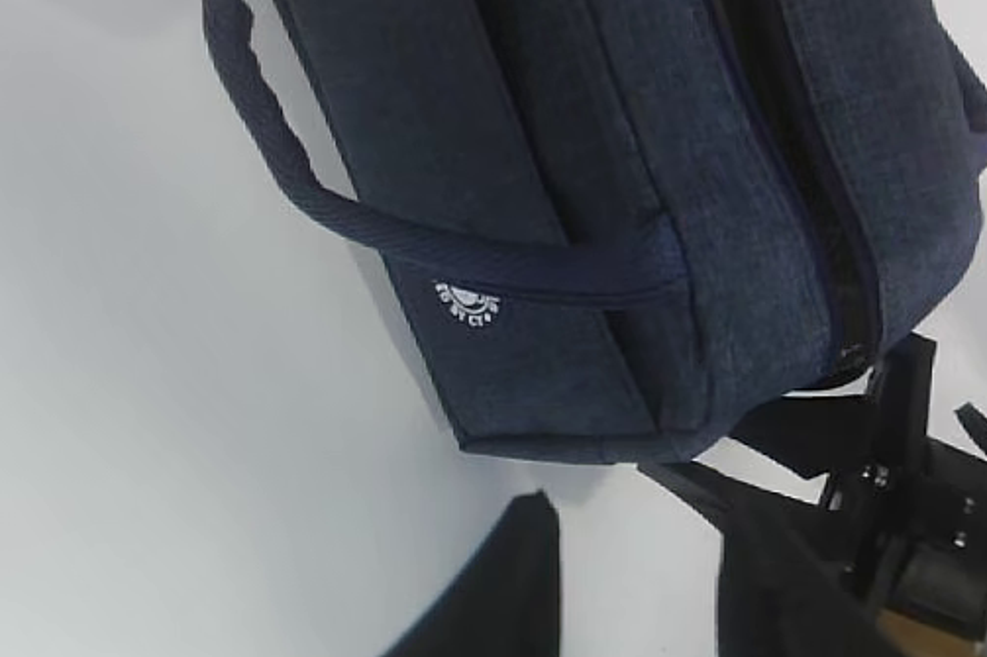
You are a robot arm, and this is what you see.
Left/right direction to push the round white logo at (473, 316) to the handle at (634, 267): right.
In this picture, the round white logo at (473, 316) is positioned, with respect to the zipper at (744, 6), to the left.
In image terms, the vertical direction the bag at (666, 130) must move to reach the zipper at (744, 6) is up.
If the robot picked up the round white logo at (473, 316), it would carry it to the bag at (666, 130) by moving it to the right in the frame.
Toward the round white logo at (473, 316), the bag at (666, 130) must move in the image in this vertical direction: down.
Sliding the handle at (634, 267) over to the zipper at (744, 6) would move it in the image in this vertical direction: up.
